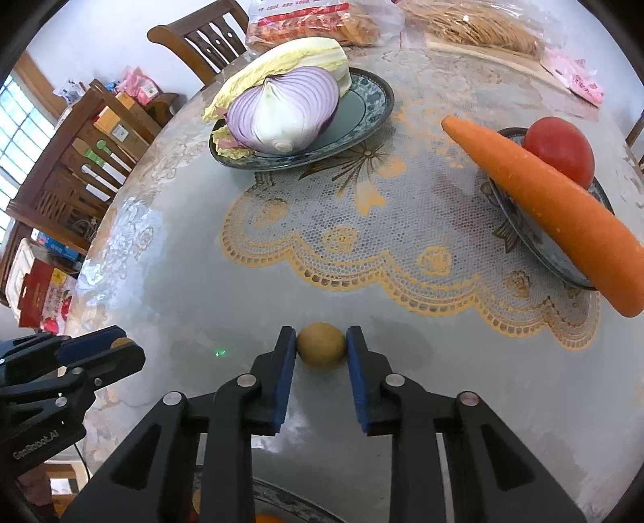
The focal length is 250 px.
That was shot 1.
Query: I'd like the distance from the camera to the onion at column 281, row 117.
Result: Roughly 5.8 inches
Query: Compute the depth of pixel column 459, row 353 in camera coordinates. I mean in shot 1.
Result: Roughly 4.5 inches
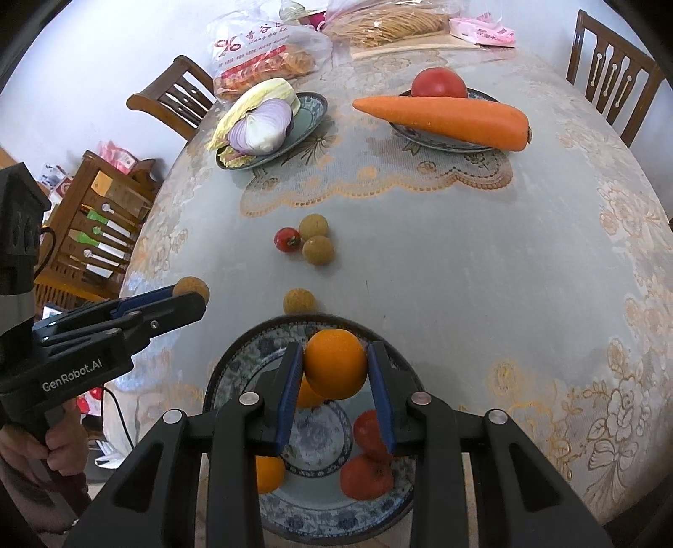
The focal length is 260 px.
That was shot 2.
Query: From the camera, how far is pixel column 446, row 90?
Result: Roughly 7.8 inches
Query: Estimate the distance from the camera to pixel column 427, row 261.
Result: Roughly 7.5 inches
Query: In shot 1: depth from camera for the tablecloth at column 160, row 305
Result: Roughly 6.6 inches
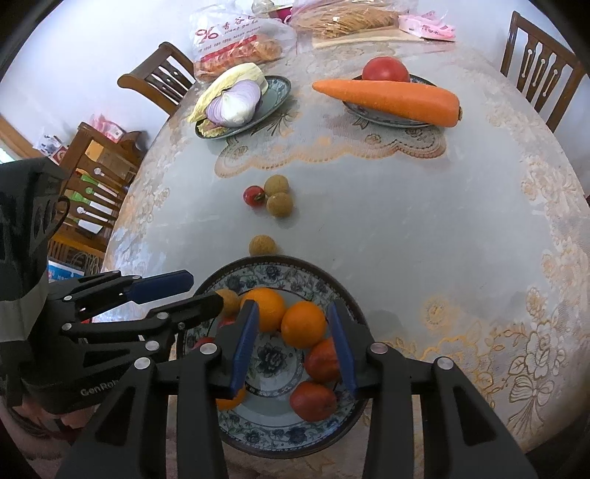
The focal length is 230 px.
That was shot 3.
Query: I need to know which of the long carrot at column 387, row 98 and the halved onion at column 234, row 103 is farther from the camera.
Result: The halved onion
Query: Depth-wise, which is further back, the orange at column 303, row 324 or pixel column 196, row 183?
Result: Pixel column 196, row 183
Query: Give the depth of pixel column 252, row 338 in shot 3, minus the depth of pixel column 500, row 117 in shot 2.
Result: -2.3 inches
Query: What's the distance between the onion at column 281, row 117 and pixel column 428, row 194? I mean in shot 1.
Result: Roughly 4.5 inches
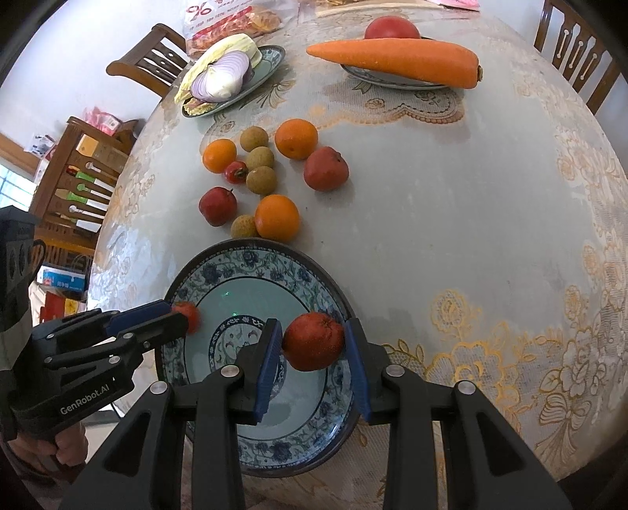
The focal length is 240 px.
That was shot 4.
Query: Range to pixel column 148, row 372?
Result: Roughly 7.7 inches
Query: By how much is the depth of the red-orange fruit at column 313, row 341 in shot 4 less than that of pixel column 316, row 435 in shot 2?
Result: 2.1 inches
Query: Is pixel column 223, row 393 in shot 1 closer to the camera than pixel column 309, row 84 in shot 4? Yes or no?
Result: Yes
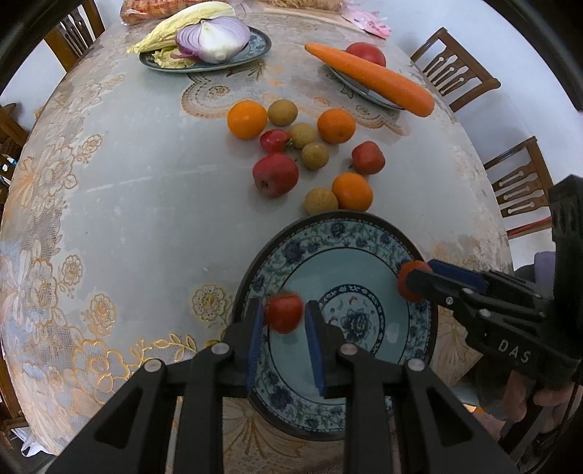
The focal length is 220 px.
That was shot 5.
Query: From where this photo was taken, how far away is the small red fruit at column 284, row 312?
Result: Roughly 4.7 inches
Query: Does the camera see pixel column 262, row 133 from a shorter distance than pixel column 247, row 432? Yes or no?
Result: No
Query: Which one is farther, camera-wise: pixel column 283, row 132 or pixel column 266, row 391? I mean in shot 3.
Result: Pixel column 283, row 132
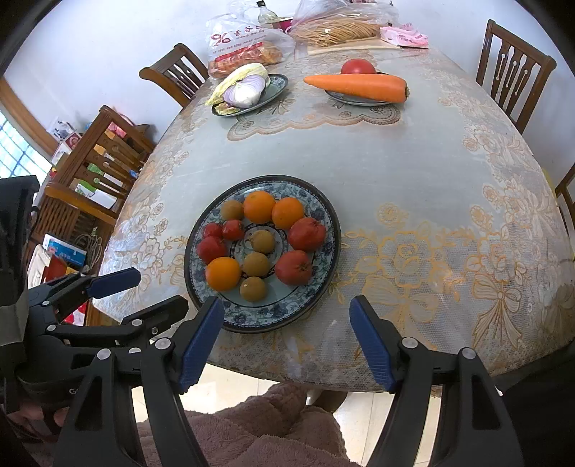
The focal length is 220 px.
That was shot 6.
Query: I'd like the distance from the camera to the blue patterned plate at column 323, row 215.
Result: Roughly 8.7 inches
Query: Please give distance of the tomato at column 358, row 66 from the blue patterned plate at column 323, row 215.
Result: Roughly 11.6 inches
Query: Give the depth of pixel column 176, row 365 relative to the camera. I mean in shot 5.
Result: Roughly 2.7 inches
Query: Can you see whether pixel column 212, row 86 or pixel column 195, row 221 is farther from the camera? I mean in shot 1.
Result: Pixel column 212, row 86
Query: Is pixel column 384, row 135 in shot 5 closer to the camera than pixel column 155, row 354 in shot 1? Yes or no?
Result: No
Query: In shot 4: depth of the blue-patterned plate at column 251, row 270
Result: Roughly 6.8 inches
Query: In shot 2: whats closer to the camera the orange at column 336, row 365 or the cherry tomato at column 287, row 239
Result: The orange
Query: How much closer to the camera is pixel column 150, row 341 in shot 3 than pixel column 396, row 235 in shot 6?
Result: 4.7 inches
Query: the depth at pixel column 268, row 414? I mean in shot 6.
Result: Roughly 15.8 inches
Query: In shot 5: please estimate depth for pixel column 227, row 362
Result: Roughly 2.9 inches
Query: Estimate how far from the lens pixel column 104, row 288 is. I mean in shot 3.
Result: Roughly 4.7 inches
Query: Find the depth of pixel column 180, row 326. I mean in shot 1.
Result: Roughly 6.2 inches
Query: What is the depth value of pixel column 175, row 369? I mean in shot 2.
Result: Roughly 8.9 inches
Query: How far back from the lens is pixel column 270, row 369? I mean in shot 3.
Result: Roughly 6.6 inches
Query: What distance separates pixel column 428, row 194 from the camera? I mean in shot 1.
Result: Roughly 6.0 inches
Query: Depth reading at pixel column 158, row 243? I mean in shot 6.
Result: Roughly 11.8 inches
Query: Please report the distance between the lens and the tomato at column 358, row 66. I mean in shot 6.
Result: Roughly 10.9 inches
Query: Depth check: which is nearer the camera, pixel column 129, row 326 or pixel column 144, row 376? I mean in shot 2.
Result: Pixel column 129, row 326
